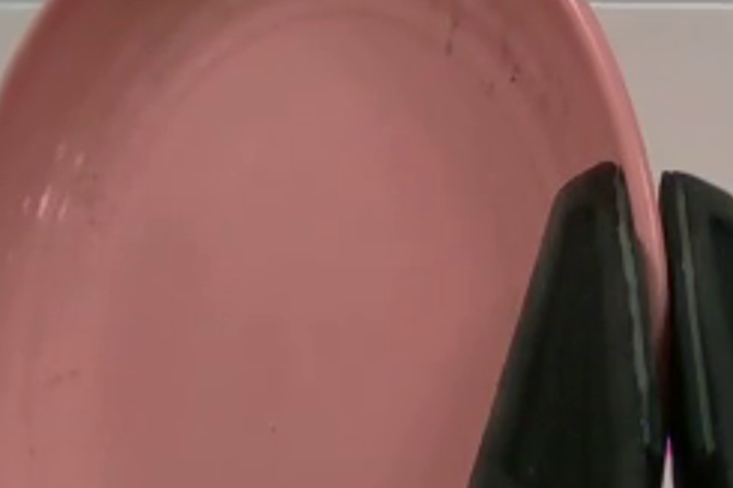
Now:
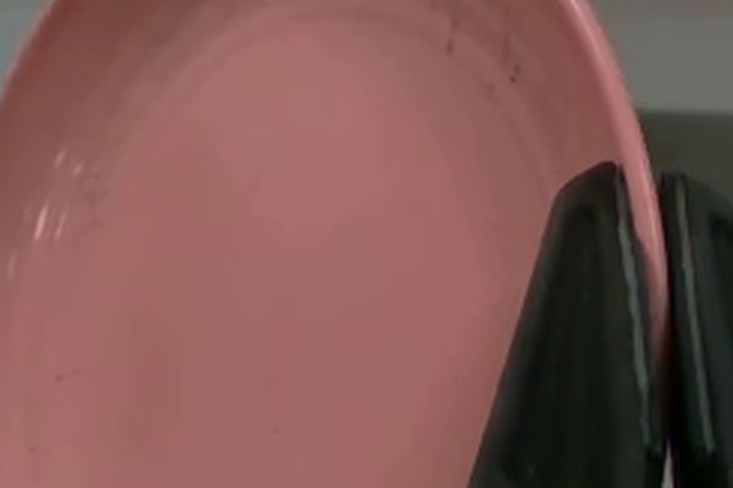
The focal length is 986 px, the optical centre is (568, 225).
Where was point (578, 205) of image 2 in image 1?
on the gripper
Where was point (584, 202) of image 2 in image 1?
on the gripper
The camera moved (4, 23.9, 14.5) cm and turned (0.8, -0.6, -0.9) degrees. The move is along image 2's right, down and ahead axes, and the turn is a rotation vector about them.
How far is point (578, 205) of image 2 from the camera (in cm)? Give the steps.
In image 1: it moves with the camera, so can't triangulate
Depth ≈ 11.7 cm
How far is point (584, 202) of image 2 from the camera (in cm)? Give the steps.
In image 1: it moves with the camera, so can't triangulate
Depth ≈ 11.7 cm
